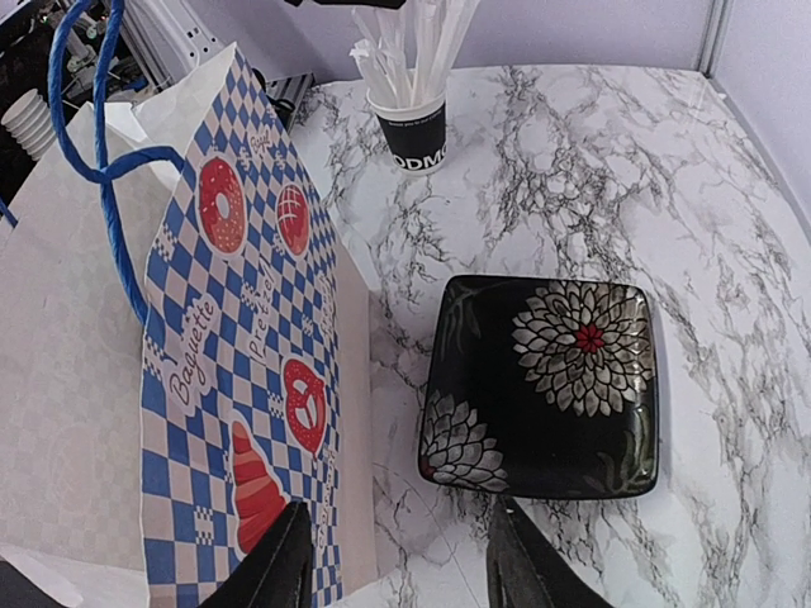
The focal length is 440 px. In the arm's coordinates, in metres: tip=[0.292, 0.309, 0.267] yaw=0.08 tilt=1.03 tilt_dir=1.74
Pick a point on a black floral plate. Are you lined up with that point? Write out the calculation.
Black floral plate: pixel (541, 404)
Where the gripper would land if lowered vertically: (448, 539)
Gap right in the image ≈ 0.085 m
Gap up in the image ≈ 0.104 m
Image right, in the arm's axes = (cos(yaw), sin(yaw)) = (cos(0.08), sin(0.08)) = (0.997, 0.080)
Image up, in the arm's axes = (-sin(yaw), cos(yaw)) = (-0.080, 0.997)
Move = gap right × image right + gap up × image up = 0.085 × (0.997, 0.080) + 0.104 × (-0.080, 0.997) = (0.076, 0.110) m
Target = tip + move = (0.292, 0.309) + (0.076, 0.110) = (0.368, 0.419) m
Distance to move = √(0.076² + 0.110²) = 0.134 m
Lined up (within 0.02 m)? 0.134 ≥ 0.02, so no
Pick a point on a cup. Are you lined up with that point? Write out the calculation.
Cup: pixel (415, 133)
Where the gripper would land if lowered vertically: (448, 539)
Gap right in the image ≈ -0.003 m
Gap up in the image ≈ 0.391 m
Image right, in the arm's axes = (cos(yaw), sin(yaw)) = (cos(0.08), sin(0.08)) = (0.997, 0.080)
Image up, in the arm's axes = (-sin(yaw), cos(yaw)) = (-0.080, 0.997)
Move = gap right × image right + gap up × image up = -0.003 × (0.997, 0.080) + 0.391 × (-0.080, 0.997) = (-0.034, 0.390) m
Target = tip + move = (0.292, 0.309) + (-0.034, 0.390) = (0.258, 0.699) m
Distance to move = √((-0.034)² + 0.390²) = 0.391 m
Lined up (within 0.02 m)? 0.391 ≥ 0.02, so no
